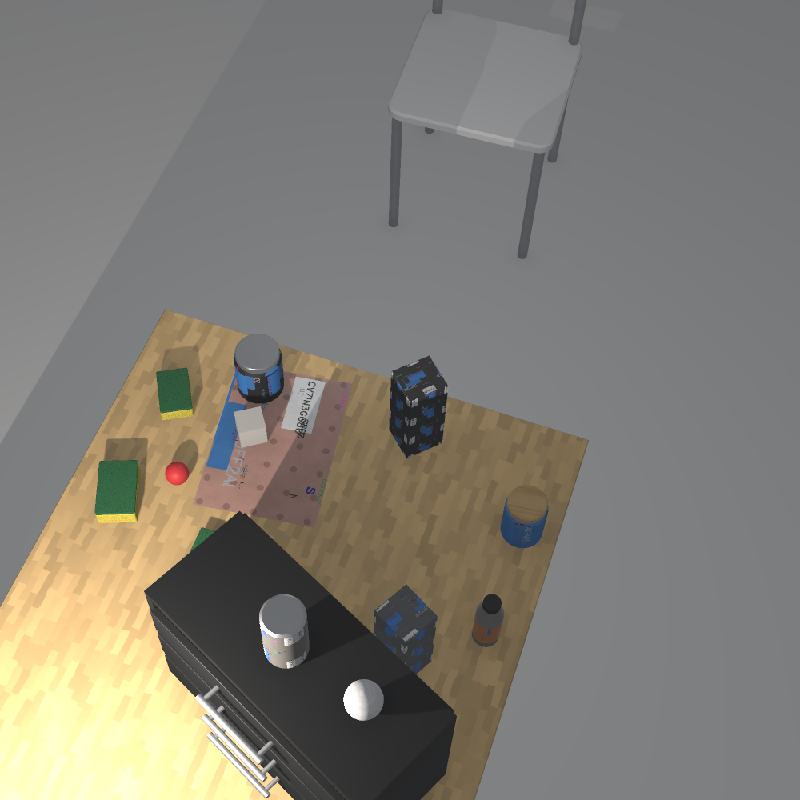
Based on this photo, what's the distance between the spot at pixel (514, 713) and the jar located at (258, 369)? Round it. Tell me briefly. Best guess: 4 feet.
How far is the spot at pixel (514, 713) from where the picture was taken? Round it. Tell me briefly. 10 feet.
The sponge located at (174, 394) or the spot at pixel (219, 207): which one is nearer the camera? Answer in a sentence. It looks like the sponge located at (174, 394) is nearer.
